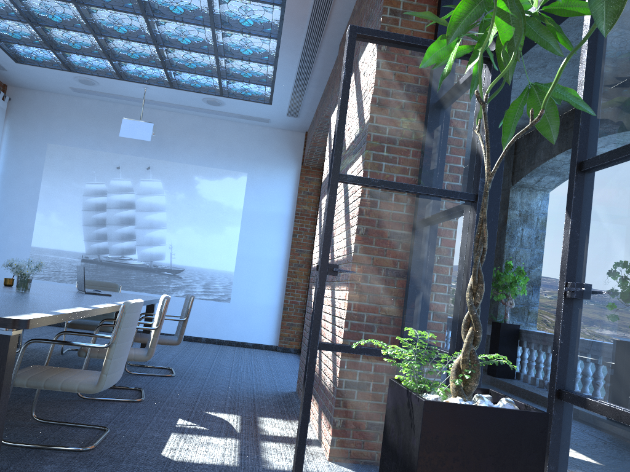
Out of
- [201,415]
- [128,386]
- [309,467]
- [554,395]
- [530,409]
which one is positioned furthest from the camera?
[128,386]

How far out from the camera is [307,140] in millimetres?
9691

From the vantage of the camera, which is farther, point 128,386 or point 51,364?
point 51,364

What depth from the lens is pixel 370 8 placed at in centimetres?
443

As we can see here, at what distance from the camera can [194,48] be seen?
697 centimetres

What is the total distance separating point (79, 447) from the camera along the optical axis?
3327 millimetres

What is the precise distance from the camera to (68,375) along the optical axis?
344 cm

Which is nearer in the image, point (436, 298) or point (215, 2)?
point (436, 298)

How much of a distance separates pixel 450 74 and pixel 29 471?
301 cm

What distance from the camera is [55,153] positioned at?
9430 millimetres

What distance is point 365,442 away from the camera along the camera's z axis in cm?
266

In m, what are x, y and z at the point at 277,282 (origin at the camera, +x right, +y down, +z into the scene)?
(-0.67, 0.44, 9.80)

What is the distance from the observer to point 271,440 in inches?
157

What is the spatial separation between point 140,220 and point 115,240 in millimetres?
554

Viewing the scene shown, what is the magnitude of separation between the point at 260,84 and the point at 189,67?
1009 millimetres

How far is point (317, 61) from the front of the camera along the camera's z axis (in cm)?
684

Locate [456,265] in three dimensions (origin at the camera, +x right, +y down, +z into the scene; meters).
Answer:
(0.72, 0.04, 2.76)

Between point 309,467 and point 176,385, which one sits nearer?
point 309,467

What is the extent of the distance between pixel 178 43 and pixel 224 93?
1618 millimetres

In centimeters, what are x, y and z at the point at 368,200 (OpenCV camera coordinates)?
(27, -29, 272)

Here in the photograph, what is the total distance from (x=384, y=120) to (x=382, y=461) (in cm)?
174

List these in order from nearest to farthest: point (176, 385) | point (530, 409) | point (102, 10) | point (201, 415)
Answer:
point (530, 409)
point (201, 415)
point (176, 385)
point (102, 10)

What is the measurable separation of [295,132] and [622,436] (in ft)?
29.2
